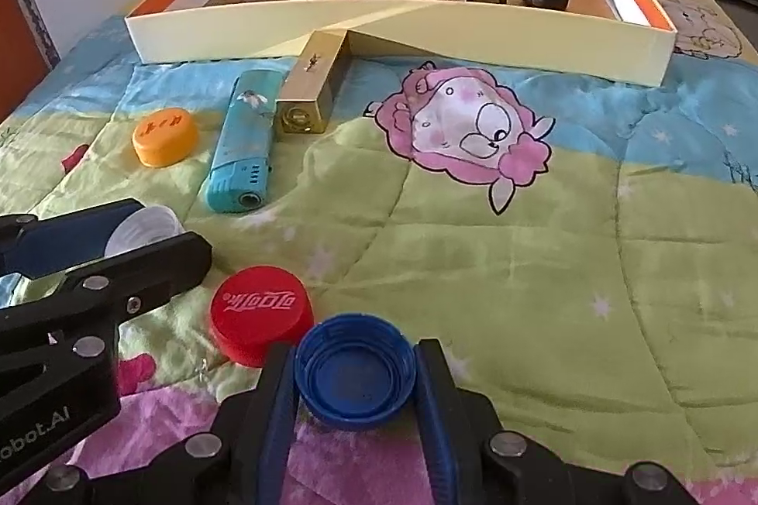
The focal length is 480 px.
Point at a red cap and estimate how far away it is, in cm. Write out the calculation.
Position in the image: (260, 314)
Endpoints: (215, 341), (302, 284)
Span in the image = √((302 - 215)² + (341 - 284)²) = 104 px
Actual span ≈ 3.0 cm
Distance = focal length · actual span / span in the image = 480 · 3.0 / 104 = 13.8 cm
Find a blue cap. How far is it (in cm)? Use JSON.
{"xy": [354, 382], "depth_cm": 11.6}
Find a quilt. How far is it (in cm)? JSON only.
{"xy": [634, 233], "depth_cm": 14.9}
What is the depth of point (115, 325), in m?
0.108
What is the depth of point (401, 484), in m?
0.108
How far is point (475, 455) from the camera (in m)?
0.077
